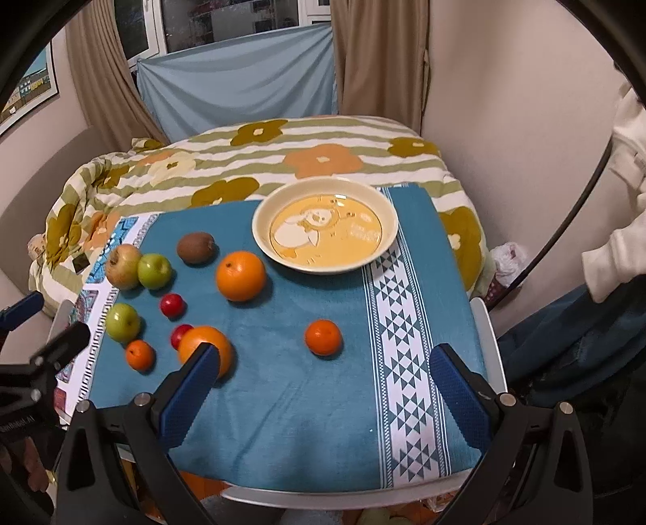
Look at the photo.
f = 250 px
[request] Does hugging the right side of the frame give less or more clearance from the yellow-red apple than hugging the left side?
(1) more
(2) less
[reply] (1)
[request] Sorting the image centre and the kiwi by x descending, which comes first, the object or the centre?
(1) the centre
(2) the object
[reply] (1)
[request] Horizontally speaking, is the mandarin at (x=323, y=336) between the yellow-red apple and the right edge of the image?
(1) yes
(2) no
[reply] (1)
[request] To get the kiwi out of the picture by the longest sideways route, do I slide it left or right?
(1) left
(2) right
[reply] (2)
